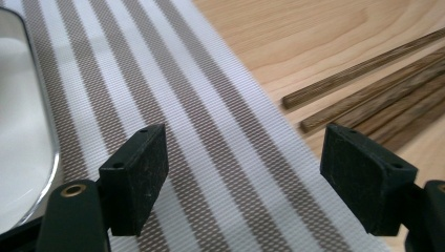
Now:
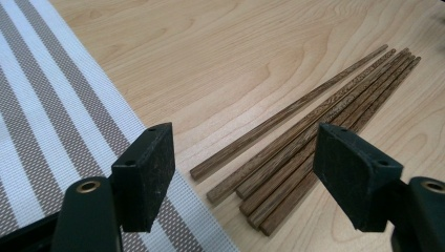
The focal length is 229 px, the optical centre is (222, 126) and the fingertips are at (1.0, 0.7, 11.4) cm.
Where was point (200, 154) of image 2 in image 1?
[292, 86]
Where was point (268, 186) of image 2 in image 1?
[371, 123]
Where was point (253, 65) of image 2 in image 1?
[347, 9]
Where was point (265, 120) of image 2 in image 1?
[361, 61]
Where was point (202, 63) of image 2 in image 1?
[290, 3]
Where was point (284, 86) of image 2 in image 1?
[384, 32]
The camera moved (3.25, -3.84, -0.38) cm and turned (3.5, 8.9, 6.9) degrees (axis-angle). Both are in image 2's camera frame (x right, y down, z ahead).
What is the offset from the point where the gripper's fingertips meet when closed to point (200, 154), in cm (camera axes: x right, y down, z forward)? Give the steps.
In image 1: (292, 86)
Lens distortion: small
Without the rotation = (292, 86) rotated by (-3.5, -8.9, -6.9) degrees = (250, 96)
Shift in y = 96 − 154 = -58 px
Pixels from centre = 96 − 126 = -30 px
Depth = (focal length × move down − pixels from centre × move ahead) ÷ shift = (229 × (-3.84) − (-30) × (-0.38)) ÷ (-58) = (-879.36 − 11.4) ÷ (-58) = -890.76 ÷ (-58) = 15.4 cm
Right of the camera = (x − centre x) × depth ÷ focal length = (200 − 222) × 15.4 ÷ 229 = -1.5 cm
Down from the camera = (y − centre y) × depth ÷ focal length = (154 − 126) × 15.4 ÷ 229 = 1.9 cm
Offset = (right, down, depth) − fingertips = (-1.5, 1.9, 15.4) − (1.0, 0.7, 11.4) = (-2.5, 1.2, 4.0) cm
Between the fingers? no
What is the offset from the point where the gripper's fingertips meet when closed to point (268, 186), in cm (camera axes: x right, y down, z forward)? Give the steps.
In image 1: (371, 123)
Lens distortion: small
Without the rotation = (371, 123) rotated by (-3.5, -8.9, -6.9) degrees = (324, 122)
Shift in y = 122 − 186 = -64 px
Pixels from centre = 122 − 126 = -4 px
Depth = (focal length × move down − pixels from centre × move ahead) ÷ shift = (229 × (-3.84) − (-4) × (-0.38)) ÷ (-64) = (-879.36 − 1.52) ÷ (-64) = -880.88 ÷ (-64) = 13.8 cm
Right of the camera = (x − centre x) × depth ÷ focal length = (268 − 222) × 13.8 ÷ 229 = 2.8 cm
Down from the camera = (y − centre y) × depth ÷ focal length = (186 − 126) × 13.8 ÷ 229 = 3.6 cm
Offset = (right, down, depth) − fingertips = (2.8, 3.6, 13.8) − (1.0, 0.7, 11.4) = (1.8, 2.9, 2.4) cm
Between the fingers? no
